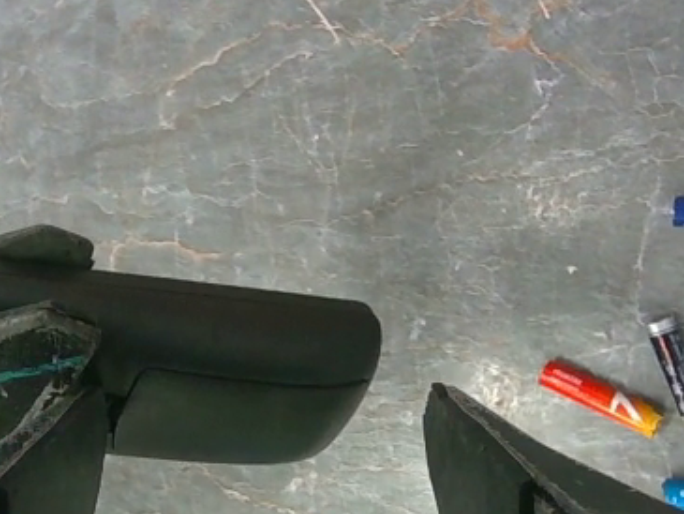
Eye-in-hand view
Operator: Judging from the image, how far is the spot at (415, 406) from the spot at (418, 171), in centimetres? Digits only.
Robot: 9.9
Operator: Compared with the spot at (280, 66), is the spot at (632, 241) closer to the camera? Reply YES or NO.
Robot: YES
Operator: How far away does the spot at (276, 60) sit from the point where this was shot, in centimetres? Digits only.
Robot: 34.5
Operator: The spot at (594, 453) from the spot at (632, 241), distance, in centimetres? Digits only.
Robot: 7.9
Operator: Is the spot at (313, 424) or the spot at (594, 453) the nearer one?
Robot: spot at (313, 424)
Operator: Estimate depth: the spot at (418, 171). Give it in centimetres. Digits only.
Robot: 31.0
